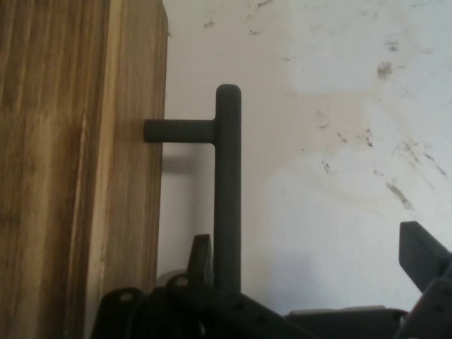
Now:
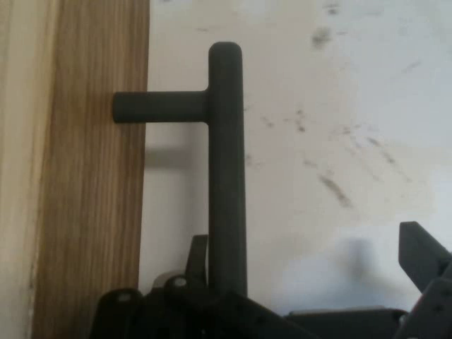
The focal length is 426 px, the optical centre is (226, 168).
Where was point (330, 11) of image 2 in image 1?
[391, 48]
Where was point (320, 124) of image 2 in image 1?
[386, 141]
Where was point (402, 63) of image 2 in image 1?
[451, 93]
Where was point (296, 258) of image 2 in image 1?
[368, 249]
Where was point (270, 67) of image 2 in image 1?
[343, 93]
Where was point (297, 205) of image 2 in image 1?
[368, 206]
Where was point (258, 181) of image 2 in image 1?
[336, 186]
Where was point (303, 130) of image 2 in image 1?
[371, 145]
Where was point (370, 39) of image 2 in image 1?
[424, 72]
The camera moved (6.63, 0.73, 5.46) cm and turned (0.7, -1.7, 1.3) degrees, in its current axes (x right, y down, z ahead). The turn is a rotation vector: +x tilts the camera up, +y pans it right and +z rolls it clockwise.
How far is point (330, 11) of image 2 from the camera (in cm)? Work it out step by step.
Same point in image 1: (391, 48)
Lens distortion: small
Without the rotation = (391, 48) rotated by (-0.7, 1.7, -1.3) degrees = (402, 48)
Shift in x = 402 - 330 = 72 px
Pixels from centre = 402 - 226 = 176 px
Depth = (focal length · move right - pixels from centre · move ahead) / shift = (426 · 6.63 - 176 · 5.46) / 72 = (2824.38 - 960.96) / 72 = 1863.42 / 72 = 25.9 cm
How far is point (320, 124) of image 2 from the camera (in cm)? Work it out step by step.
Same point in image 1: (386, 141)
Lens distortion: small
Without the rotation = (386, 141) rotated by (-0.7, 1.7, -1.3) degrees = (400, 142)
Shift in x = 400 - 320 = 80 px
Pixels from centre = 400 - 226 = 174 px
Depth = (focal length · move right - pixels from centre · move ahead) / shift = (426 · 6.63 - 174 · 5.46) / 80 = (2824.38 - 950.04) / 80 = 1874.34 / 80 = 23.4 cm
